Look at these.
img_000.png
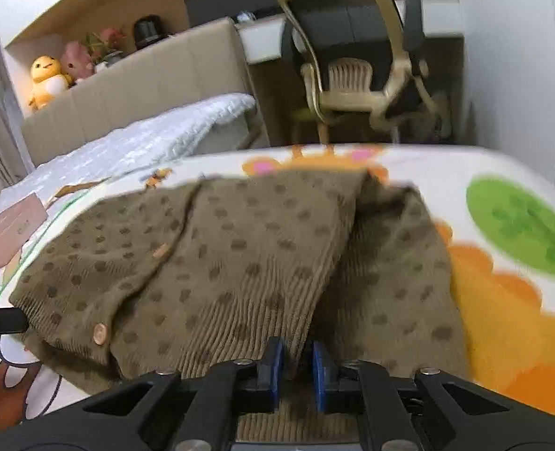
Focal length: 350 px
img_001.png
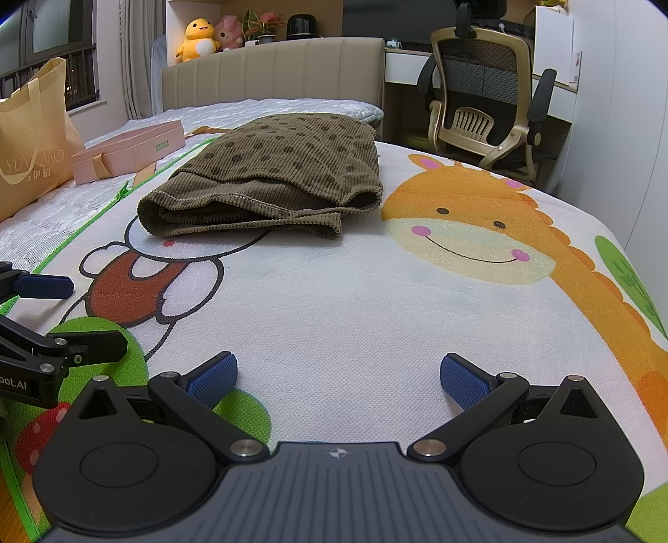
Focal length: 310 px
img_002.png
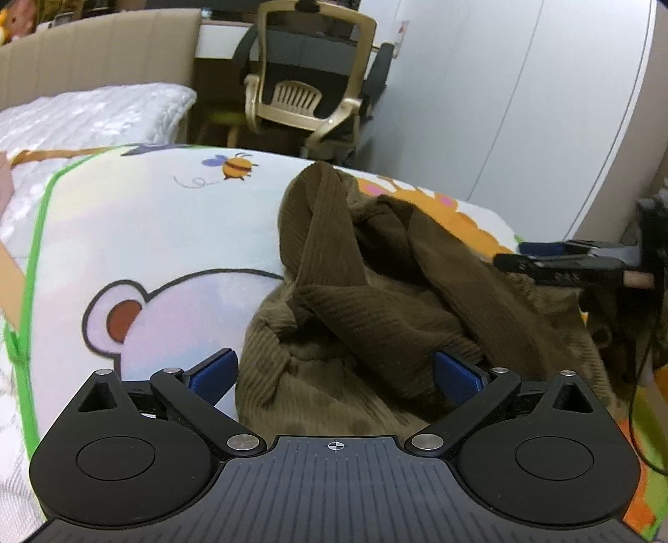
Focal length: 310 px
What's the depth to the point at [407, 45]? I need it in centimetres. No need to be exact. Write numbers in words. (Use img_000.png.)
ninety centimetres
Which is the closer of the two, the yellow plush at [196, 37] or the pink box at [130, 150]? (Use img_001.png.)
the pink box
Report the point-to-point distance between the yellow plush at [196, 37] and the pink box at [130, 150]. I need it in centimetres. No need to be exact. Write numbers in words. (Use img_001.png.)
one hundred eighty-nine centimetres
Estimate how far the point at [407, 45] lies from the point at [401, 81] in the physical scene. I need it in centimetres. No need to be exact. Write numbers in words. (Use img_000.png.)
thirteen centimetres
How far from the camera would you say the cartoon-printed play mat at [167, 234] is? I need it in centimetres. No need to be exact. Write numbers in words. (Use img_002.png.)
twenty-six centimetres
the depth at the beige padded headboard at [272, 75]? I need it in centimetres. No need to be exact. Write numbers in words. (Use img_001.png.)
one hundred thirty-two centimetres
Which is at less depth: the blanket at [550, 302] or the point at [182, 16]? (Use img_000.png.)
the blanket at [550, 302]
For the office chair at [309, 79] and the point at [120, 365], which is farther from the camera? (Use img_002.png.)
the office chair at [309, 79]
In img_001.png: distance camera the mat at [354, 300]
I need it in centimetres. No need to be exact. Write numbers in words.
twenty centimetres
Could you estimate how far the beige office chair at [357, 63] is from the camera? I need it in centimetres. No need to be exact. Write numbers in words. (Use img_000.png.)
one hundred eleven centimetres
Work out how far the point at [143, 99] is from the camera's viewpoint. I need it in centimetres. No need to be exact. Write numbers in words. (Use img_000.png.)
one hundred forty-nine centimetres
